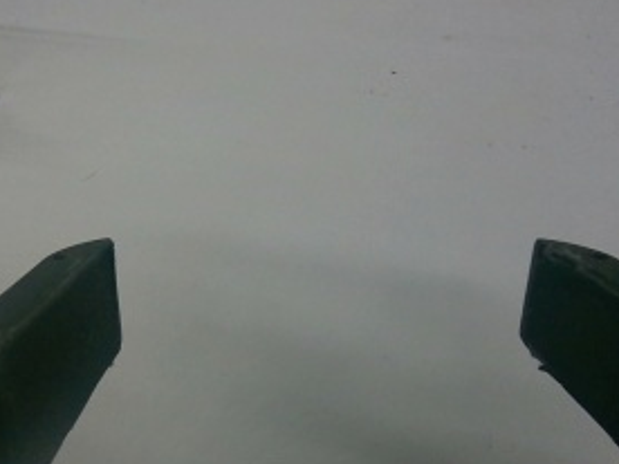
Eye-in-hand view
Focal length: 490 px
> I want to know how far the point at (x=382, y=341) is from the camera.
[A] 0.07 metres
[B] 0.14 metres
[B]
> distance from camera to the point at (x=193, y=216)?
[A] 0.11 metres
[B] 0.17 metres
[B]
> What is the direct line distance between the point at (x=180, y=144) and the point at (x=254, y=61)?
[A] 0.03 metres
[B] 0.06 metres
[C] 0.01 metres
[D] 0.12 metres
[B]
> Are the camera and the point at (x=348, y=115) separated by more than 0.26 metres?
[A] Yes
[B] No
[B]
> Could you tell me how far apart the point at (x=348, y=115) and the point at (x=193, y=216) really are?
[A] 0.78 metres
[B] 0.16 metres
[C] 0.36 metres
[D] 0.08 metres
[D]
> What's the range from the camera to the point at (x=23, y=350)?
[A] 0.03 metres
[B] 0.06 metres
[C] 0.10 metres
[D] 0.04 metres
[B]
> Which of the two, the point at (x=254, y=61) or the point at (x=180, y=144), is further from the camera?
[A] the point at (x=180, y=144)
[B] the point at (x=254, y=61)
[B]
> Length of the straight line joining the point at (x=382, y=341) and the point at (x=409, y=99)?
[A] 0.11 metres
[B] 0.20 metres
[A]
